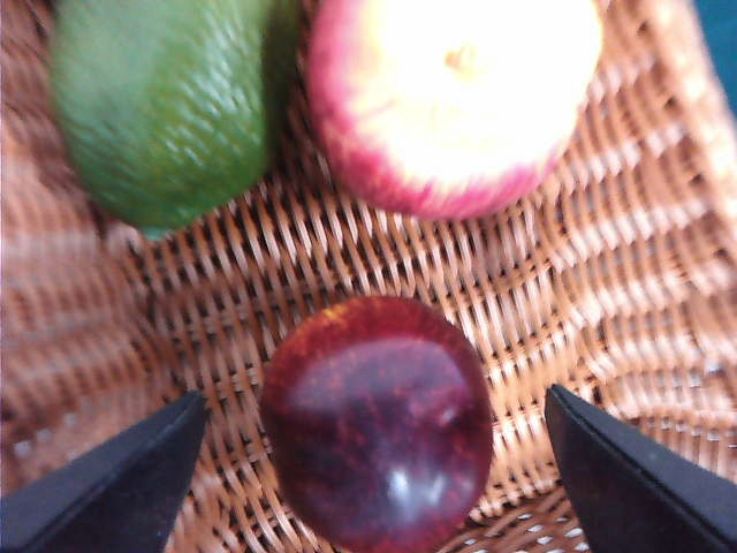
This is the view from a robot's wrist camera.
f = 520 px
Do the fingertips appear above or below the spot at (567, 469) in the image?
above

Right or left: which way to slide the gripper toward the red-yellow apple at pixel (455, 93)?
right

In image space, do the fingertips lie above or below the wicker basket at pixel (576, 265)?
below

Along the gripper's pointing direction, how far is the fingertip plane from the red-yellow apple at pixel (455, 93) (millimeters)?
about 13 mm

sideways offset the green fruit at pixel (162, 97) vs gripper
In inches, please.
left by 1.9 in

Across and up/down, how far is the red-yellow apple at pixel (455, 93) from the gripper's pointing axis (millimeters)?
right by 16 mm, up by 68 mm

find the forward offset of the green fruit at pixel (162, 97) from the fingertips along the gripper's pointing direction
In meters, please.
about 0.018 m

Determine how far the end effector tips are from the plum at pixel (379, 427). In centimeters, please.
about 1.2 cm

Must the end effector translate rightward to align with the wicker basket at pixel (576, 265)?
yes

